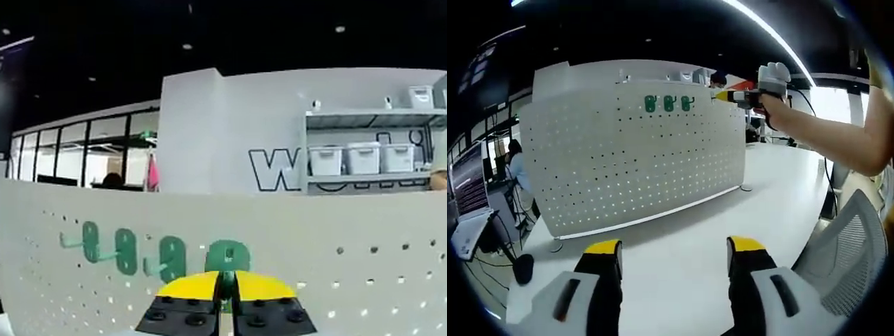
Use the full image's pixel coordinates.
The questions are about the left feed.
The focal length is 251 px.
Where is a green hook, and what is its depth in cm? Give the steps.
Location: (227, 258)
Edge pixels: (206, 255), (250, 255)
Size in pixels = 250 - 206 = 44 px
Real size ~ 2.5 cm
Distance from the camera = focal length * real size / size in pixels = 251 * 2.5 / 44 = 14.3 cm
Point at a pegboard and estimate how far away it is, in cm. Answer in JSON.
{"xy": [352, 278], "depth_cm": 14.6}
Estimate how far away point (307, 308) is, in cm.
15.3
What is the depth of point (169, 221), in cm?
19.7
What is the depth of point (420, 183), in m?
2.017
